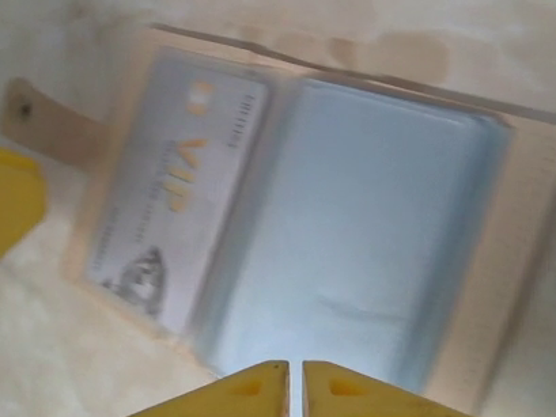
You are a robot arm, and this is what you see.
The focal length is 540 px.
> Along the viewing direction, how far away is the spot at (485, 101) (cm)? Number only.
14.4
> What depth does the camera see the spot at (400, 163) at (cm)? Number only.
14.4
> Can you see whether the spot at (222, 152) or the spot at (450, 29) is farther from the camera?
spot at (222, 152)
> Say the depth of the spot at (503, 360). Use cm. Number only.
13.4
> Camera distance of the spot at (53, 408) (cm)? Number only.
21.3
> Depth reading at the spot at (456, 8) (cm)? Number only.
15.0
